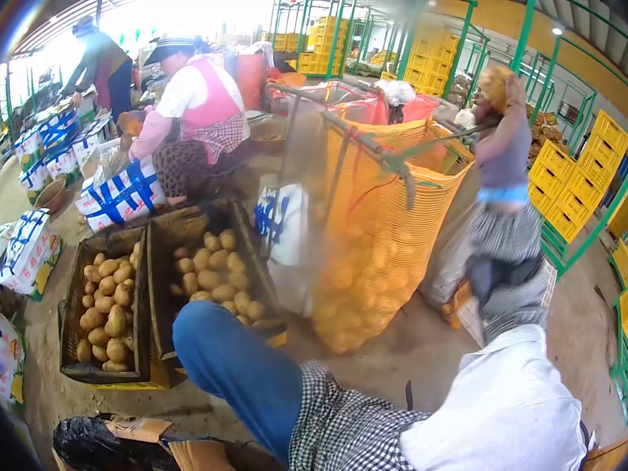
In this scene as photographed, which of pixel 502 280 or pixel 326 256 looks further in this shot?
pixel 326 256

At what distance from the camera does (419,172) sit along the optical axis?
1.348 ft

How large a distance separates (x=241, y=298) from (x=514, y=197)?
866 mm

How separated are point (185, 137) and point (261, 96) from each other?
1.739 meters

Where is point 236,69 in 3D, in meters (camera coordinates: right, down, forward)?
(-0.981, -2.010, 2.314)

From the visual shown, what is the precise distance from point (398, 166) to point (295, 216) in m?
0.512

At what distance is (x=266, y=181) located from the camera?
1.486 m

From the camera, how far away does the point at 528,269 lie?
0.203m

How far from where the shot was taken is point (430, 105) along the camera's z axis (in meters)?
0.874

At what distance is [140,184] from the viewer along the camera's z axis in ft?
2.889

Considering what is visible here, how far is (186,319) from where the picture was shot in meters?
0.349

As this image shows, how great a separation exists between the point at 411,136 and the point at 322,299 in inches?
21.10

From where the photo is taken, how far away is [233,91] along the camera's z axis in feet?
3.277

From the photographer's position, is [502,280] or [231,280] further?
[231,280]

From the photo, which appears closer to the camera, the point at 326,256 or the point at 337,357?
the point at 326,256

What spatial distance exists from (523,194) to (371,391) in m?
0.774

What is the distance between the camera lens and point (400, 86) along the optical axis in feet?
2.369

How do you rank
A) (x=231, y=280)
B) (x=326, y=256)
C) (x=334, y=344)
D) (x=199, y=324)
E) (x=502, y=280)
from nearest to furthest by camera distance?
(x=502, y=280), (x=199, y=324), (x=326, y=256), (x=334, y=344), (x=231, y=280)

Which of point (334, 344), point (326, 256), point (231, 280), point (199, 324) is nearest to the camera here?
point (199, 324)

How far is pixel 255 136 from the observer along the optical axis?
1.885 meters

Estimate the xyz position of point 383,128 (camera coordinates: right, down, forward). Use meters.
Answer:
(0.170, -0.267, 0.541)

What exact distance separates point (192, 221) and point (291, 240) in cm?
48.5

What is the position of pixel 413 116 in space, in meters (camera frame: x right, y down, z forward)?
(0.390, -0.479, 0.821)
